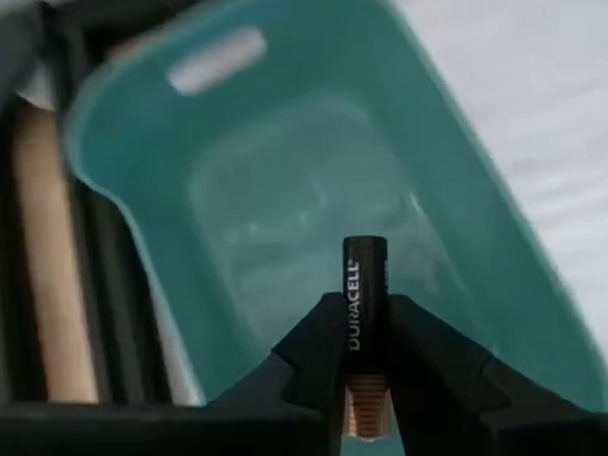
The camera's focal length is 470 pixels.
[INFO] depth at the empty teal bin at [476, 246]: 162 mm
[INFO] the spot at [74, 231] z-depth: 184 mm
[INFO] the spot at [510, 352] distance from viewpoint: 159 mm
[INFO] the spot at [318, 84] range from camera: 183 mm
